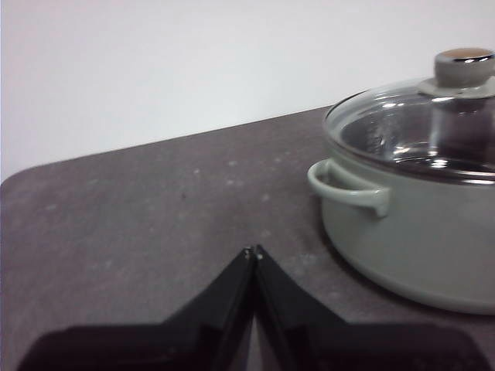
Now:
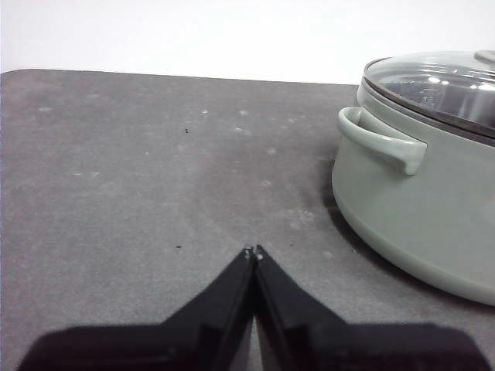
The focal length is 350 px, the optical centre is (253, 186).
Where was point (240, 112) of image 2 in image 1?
[230, 163]
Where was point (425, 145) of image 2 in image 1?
[389, 190]
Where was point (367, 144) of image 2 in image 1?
[338, 198]
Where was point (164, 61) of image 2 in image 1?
[150, 129]
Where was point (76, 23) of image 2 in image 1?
[64, 117]
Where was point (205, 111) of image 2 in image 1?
[197, 171]
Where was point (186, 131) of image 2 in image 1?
[183, 196]
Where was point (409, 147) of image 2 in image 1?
[374, 195]
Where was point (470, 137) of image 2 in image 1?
[423, 178]
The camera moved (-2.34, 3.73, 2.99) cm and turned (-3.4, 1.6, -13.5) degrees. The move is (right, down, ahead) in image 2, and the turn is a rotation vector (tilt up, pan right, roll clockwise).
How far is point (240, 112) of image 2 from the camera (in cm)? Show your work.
In image 1: (230, 163)
Lens distortion: small
Corrected for the turn = (230, 163) rotated by (3.4, -1.6, 13.5) degrees = (229, 136)
Parallax in y = 136 − 112 = 24 px
Pixels from centre = 136 − 186 = -50 px
Depth = (focal length × move down − pixels from centre × move ahead) / parallax = (350 × 3.73 − (-50) × 2.99) / 24 = (1305.5 − (-149.5)) / 24 = 1455 / 24 = 60.6 cm
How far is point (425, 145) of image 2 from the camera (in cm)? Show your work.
In image 1: (389, 190)
Lens distortion: small
Corrected for the turn = (389, 190) rotated by (3.4, -1.6, 13.5) degrees = (376, 200)
Parallax in y = 200 − 145 = 55 px
Pixels from centre = 200 − 186 = 14 px
Depth = (focal length × move down − pixels from centre × move ahead) / parallax = (350 × 3.73 − 14 × 2.99) / 55 = (1305.5 − 41.86) / 55 = 1263.64 / 55 = 23.0 cm
